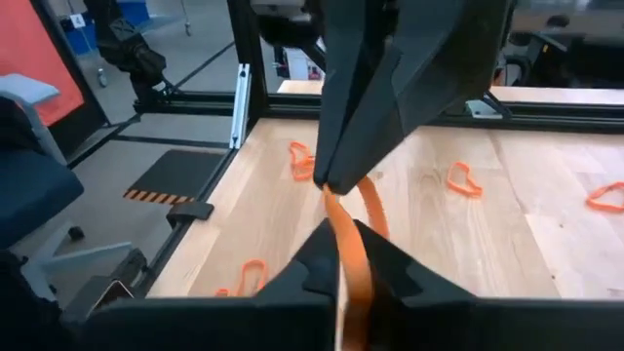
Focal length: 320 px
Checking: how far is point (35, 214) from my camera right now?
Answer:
~0.936 meters.
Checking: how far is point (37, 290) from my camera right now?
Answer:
~1.151 meters.
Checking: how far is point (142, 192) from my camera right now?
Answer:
~1.733 meters.
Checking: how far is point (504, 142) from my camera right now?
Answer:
~0.521 meters.
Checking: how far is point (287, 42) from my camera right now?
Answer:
~0.188 meters.
